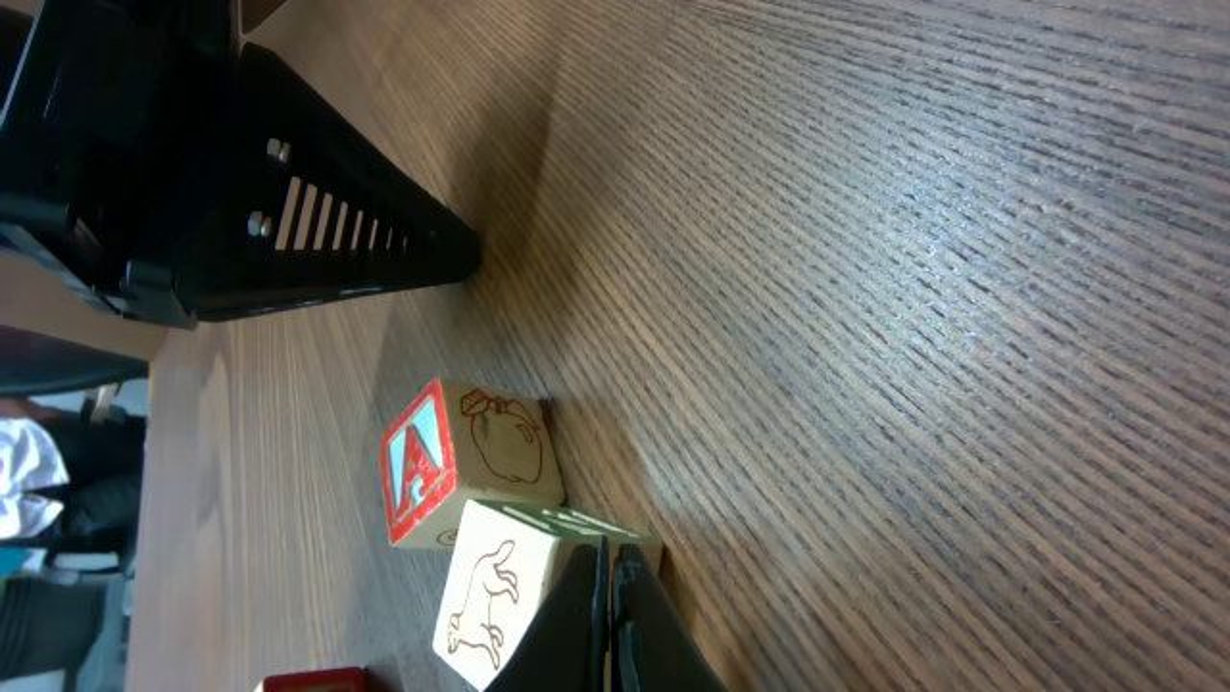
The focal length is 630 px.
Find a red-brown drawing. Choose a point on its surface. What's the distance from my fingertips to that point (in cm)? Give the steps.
Where the fingertips would meet: pixel (608, 573), depth ~ 9.5 cm
Red-brown drawing: pixel (492, 583), depth ~ 11.0 cm
Ahead = object depth - fingertip depth = 11.0 - 9.5 = 1.5 cm
Right of the fingertips ~ -2.0 cm
Down from the fingertips ~ 0.8 cm
Total distance = sqrt(ahead**2 + right**2 + down**2) = sqrt(1.5**2 + (-2.0)**2 + 0.8**2) = 2.6 cm
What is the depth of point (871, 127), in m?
0.11
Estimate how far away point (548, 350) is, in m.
0.17
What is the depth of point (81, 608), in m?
1.82
